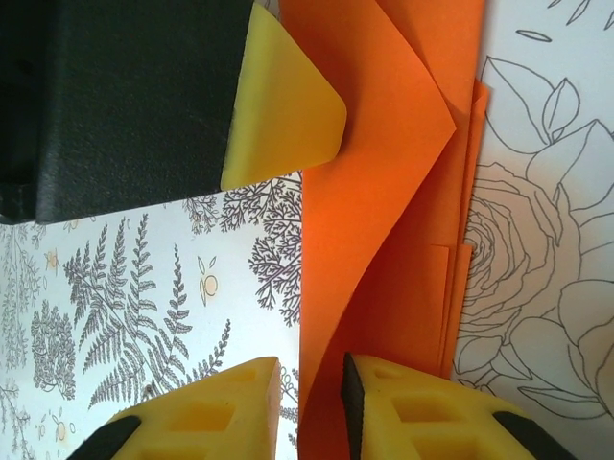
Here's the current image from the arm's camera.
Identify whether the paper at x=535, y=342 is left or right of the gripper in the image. Right
